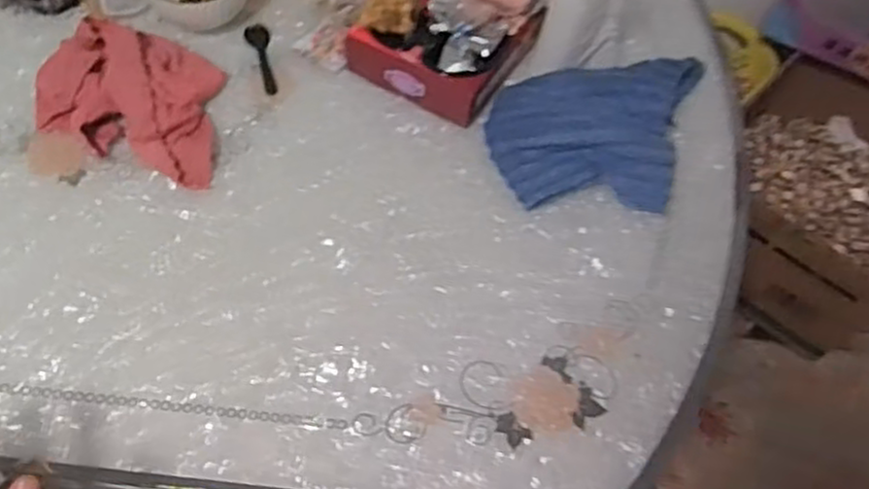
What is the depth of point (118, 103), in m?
0.736
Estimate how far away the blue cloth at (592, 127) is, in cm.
71.4
